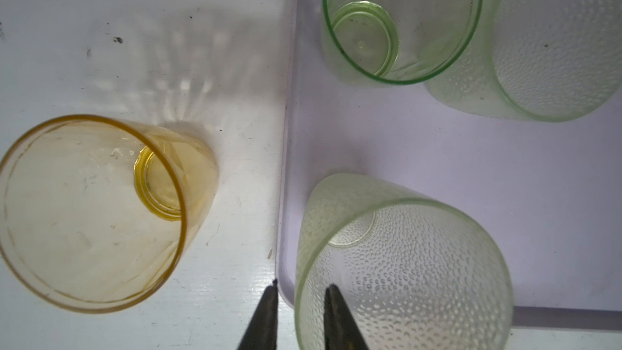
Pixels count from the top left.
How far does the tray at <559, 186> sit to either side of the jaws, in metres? Looks like 0.213 m right.
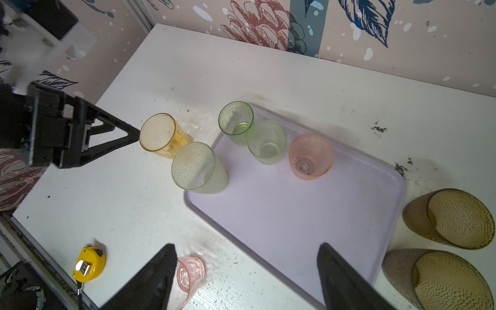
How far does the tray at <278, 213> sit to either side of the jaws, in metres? Looks like 0.065 m right.
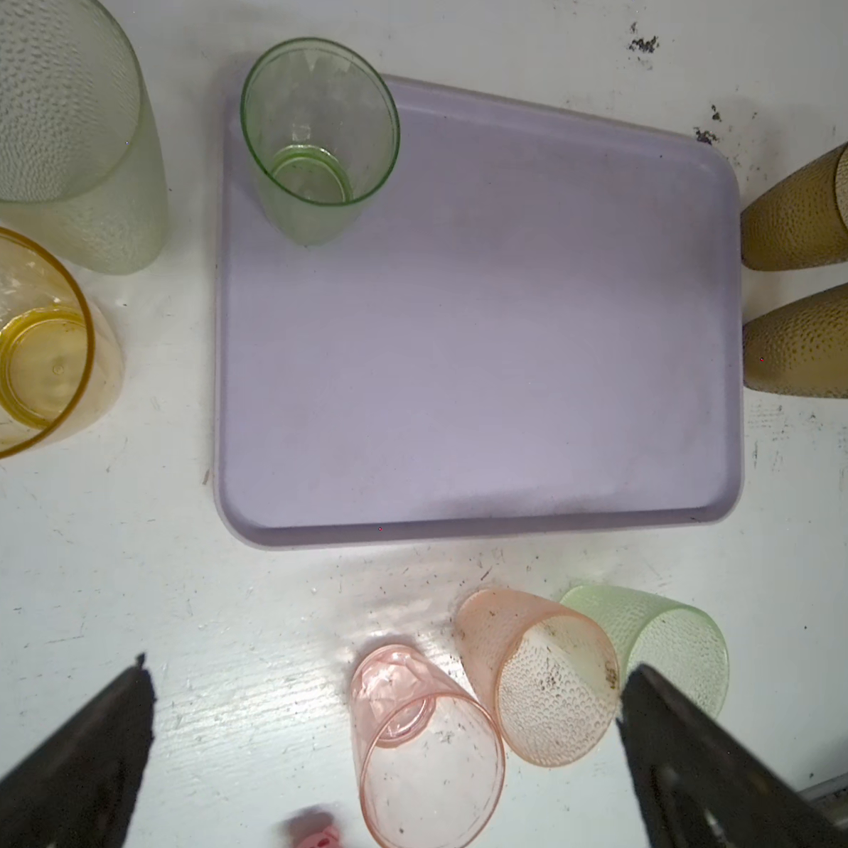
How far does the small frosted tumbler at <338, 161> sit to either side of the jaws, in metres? Looks like 0.025 m left.
